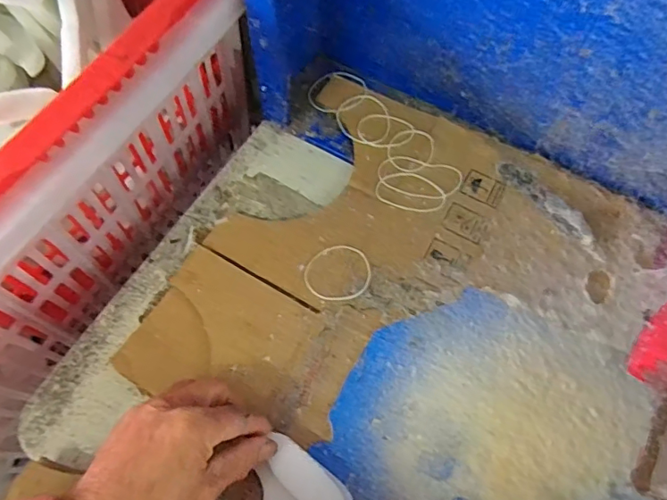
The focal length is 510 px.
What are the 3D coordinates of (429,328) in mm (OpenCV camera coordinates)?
(81, 66, 424)

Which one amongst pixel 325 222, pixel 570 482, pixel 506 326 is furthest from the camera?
pixel 325 222

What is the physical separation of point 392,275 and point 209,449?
211mm

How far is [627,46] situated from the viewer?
387 mm

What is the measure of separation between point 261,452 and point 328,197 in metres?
0.241

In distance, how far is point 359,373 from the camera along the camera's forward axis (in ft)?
1.336

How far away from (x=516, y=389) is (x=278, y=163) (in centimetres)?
30.2

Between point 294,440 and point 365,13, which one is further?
point 365,13

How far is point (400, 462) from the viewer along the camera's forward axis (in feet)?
1.246

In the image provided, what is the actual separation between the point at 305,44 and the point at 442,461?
0.421m

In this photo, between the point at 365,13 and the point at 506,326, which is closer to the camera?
the point at 506,326

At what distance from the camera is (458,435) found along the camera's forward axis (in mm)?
386

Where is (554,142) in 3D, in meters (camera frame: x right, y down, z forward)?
(0.217, -0.105, 0.494)

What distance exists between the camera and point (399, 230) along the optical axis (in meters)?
0.470

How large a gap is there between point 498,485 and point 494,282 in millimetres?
165

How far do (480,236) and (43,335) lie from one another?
0.423 metres

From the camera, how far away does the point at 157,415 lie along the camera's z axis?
313mm

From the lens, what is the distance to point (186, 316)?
425mm

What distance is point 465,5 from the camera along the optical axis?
436 millimetres

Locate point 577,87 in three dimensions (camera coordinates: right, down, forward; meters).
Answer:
(0.210, -0.140, 0.435)

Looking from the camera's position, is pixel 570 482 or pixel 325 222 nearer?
pixel 570 482

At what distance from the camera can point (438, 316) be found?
1.411 feet

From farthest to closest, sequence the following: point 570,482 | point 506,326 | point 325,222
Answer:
point 325,222, point 506,326, point 570,482
